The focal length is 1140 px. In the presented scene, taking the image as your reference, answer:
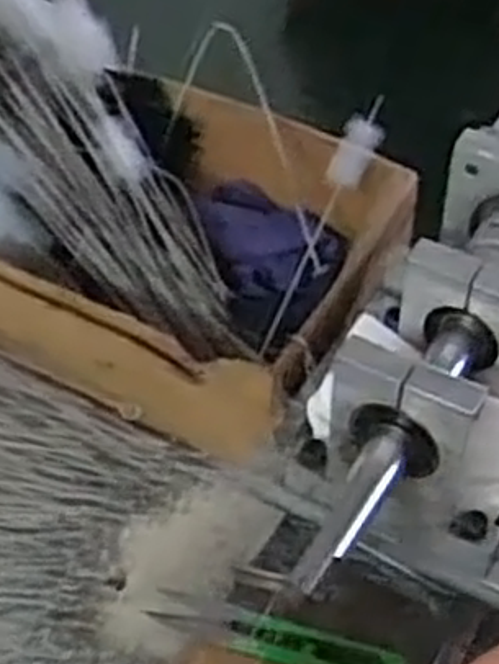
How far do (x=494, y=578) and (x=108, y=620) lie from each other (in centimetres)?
19.5

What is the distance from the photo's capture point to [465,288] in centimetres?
48.4

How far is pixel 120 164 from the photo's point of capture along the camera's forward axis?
0.672m

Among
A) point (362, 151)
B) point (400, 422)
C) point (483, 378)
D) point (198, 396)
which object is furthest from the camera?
point (362, 151)

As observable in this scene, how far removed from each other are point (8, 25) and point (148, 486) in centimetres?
27.7

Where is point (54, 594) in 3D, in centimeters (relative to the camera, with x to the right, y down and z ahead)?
(-9.5, 12.9, 56.5)

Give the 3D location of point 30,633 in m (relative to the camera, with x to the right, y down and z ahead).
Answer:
(-0.104, 0.143, 0.545)

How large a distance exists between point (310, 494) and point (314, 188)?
0.811ft

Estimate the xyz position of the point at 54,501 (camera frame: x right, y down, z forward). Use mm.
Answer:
(-100, 88, 596)

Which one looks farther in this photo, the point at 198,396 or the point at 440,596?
the point at 198,396

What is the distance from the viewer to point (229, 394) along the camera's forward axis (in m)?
0.580

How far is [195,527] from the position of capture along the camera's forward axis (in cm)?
60.7

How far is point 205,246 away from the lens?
26.74 inches

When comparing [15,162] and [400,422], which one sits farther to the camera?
[15,162]

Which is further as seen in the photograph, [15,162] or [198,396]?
[15,162]

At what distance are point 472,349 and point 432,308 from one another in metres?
0.025

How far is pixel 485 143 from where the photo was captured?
53.9cm

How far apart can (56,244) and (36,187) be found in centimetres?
3.3

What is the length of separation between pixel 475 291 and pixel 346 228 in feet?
0.793

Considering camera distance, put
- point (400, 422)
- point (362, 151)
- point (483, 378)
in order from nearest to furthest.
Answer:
point (400, 422) < point (483, 378) < point (362, 151)

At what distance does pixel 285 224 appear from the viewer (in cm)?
69.2

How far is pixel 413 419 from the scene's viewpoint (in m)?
0.452

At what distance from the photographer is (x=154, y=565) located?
59.3cm
